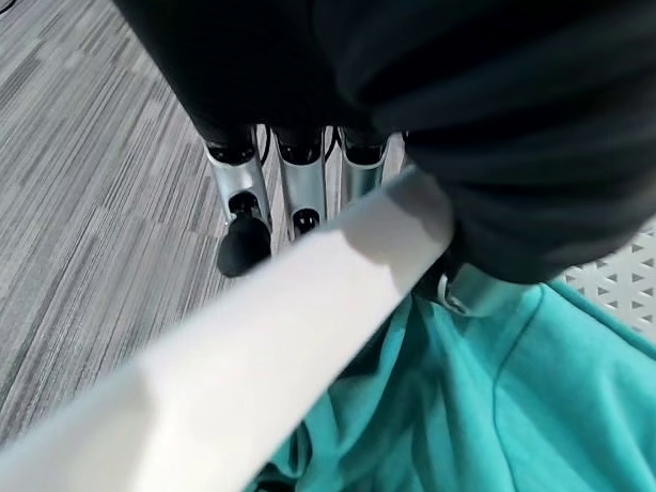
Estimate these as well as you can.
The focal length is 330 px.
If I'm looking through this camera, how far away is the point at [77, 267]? Somewhere near 0.656 meters.
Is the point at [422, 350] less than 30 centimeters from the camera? Yes.
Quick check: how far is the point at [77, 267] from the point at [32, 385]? Just about 0.217 meters.
